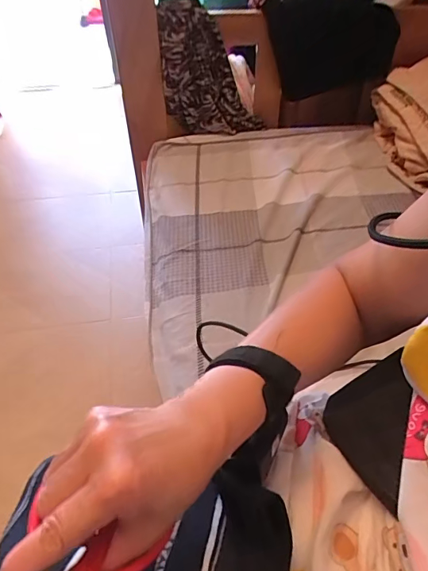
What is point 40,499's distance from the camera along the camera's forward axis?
23.4 centimetres

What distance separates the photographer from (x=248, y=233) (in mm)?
790

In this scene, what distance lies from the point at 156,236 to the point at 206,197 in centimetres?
13.8

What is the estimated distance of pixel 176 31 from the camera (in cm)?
96.8

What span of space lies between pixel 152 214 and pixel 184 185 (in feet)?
0.38

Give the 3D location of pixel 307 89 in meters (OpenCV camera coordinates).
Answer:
(0.254, -0.527, 1.215)

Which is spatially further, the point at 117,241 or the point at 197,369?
the point at 117,241

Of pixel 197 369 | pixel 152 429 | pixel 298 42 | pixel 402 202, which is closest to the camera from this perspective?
pixel 152 429

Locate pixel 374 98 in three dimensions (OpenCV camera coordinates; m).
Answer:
(0.379, -0.438, 1.052)

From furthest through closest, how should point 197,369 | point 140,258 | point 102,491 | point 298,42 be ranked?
point 140,258 > point 298,42 > point 197,369 > point 102,491

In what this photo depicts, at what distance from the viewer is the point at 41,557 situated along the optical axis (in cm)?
20.9

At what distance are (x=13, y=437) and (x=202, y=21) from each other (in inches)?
39.31

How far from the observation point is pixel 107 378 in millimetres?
1099

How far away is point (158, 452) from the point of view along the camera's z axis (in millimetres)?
234

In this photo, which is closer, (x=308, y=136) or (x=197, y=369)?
(x=197, y=369)

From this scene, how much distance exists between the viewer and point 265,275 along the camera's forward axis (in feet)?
2.35

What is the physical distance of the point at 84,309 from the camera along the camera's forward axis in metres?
1.27

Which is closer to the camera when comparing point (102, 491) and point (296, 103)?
point (102, 491)

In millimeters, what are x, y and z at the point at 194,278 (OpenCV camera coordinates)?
(-31, -10, 709)

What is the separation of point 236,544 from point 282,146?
0.91 m

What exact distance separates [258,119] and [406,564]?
101.5cm

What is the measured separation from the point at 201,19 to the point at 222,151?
0.26 m

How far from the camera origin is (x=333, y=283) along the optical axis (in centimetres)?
37.3
